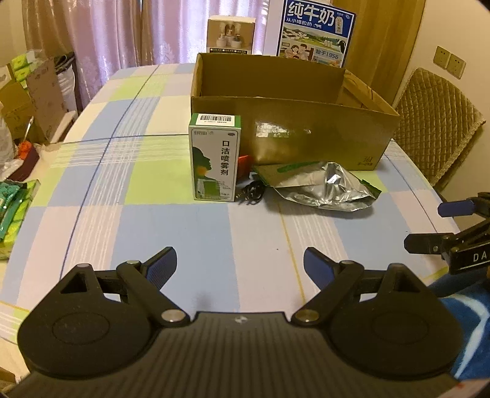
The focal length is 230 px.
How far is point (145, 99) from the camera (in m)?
0.493
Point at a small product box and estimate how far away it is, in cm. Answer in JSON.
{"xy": [213, 134], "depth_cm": 23.4}
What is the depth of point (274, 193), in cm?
32.7
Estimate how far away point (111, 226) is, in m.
0.262
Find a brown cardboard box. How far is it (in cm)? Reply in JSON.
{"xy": [317, 112], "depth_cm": 28.0}
